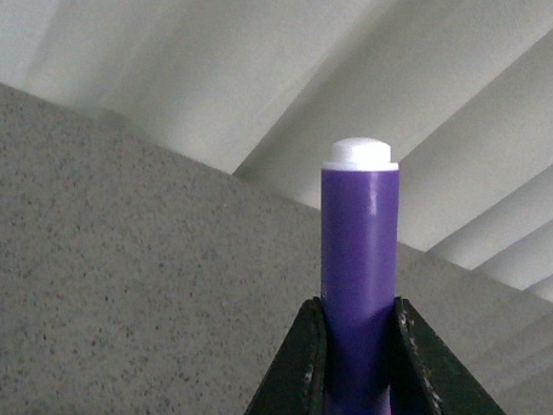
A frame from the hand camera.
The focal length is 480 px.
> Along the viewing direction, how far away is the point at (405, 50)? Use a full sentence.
In camera coordinates, the point at (405, 50) has a depth of 40.4 centimetres.
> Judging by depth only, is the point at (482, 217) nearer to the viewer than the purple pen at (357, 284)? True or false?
false
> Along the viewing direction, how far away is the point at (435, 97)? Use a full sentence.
The camera is separated from the point at (435, 97) by 42.3 centimetres.
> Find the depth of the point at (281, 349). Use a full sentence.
Seen from the camera, the point at (281, 349) lies at a depth of 8.1 centimetres.
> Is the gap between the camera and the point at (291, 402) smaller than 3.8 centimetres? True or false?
false
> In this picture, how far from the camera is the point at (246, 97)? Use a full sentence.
The depth of the point at (246, 97) is 38.9 centimetres.
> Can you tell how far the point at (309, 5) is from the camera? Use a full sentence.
Seen from the camera, the point at (309, 5) lies at a depth of 33.8 centimetres.
